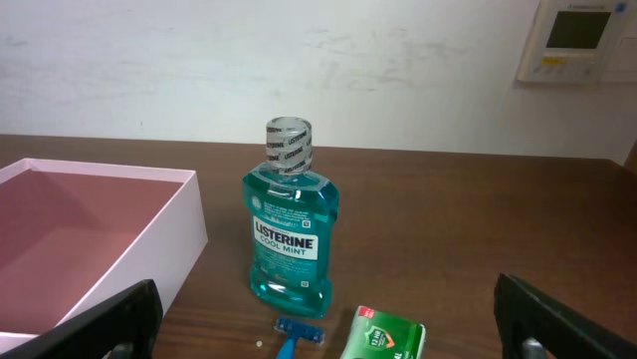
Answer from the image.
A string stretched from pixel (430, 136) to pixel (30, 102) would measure 76.4 cm.
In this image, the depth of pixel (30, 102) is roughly 60.8 cm.
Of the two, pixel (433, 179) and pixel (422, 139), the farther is pixel (422, 139).
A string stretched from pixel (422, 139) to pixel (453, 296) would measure 36.3 cm.
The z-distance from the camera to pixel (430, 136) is 61.3 cm.
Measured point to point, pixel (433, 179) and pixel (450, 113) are 15.0 cm apart.
